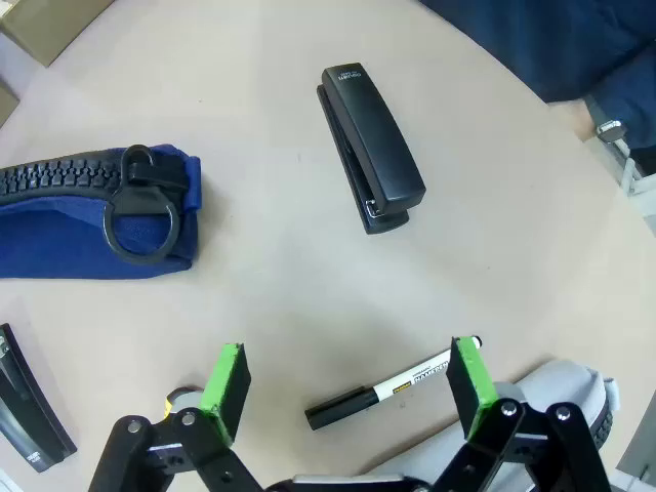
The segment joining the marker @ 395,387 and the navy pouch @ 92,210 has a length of 21.9 centimetres.
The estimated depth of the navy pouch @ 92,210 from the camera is 15.8 centimetres.
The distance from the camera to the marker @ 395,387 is 24.3 centimetres.
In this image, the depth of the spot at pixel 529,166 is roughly 28.6 centimetres.
